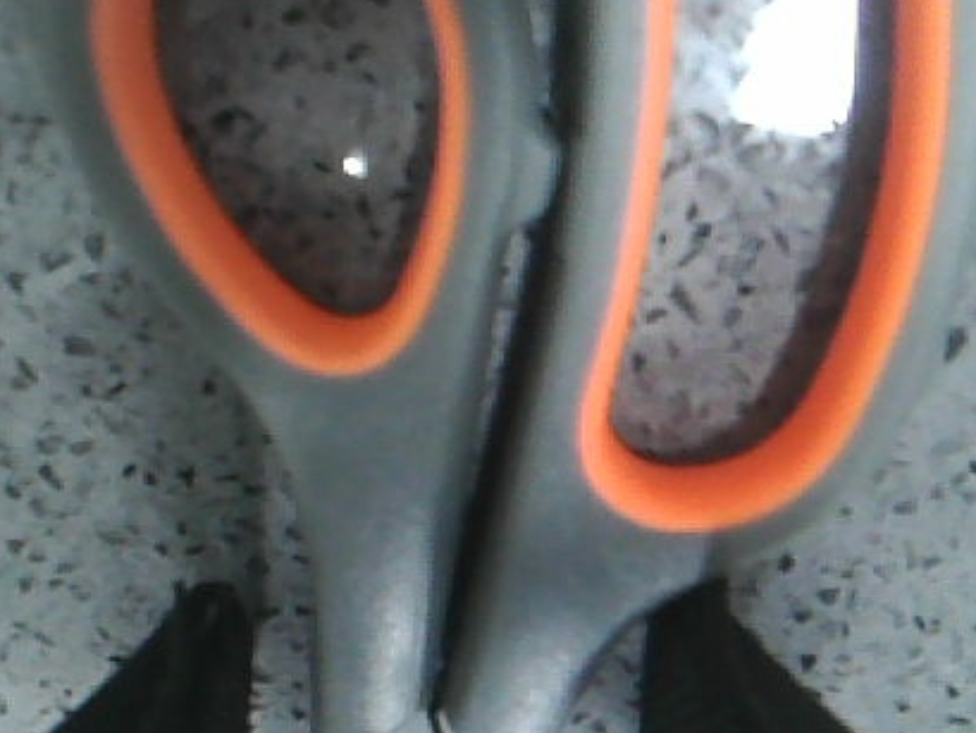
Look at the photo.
Operator: how much the gripper must go left-right, up-down and front-back for touching the scissors (centimetres)?
Robot: Right by 1.1 cm / up by 1.5 cm / forward by 0.2 cm
